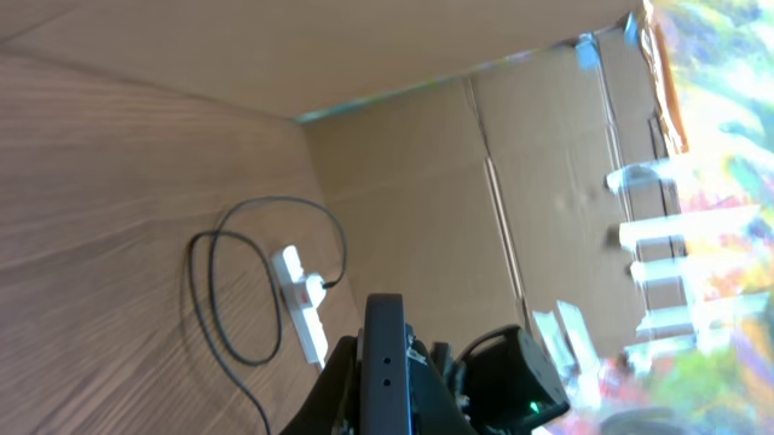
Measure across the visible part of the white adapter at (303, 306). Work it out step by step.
Actual size ~ 5.9 cm
Edges: (290, 311), (322, 300)
Apparent size = sqrt((322 - 290)**2 + (311 - 300)**2) = 34 px
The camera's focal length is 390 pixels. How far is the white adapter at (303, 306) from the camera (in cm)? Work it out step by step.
Distance from the camera = focal length * actual size / apparent size = 390 * 5.9 / 34 = 67.7 cm
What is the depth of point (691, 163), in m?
0.95
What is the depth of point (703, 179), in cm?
95.0
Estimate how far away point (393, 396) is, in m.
0.07
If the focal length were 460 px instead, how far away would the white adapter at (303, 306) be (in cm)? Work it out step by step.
Distance from the camera = focal length * actual size / apparent size = 460 * 5.9 / 34 = 79.8 cm
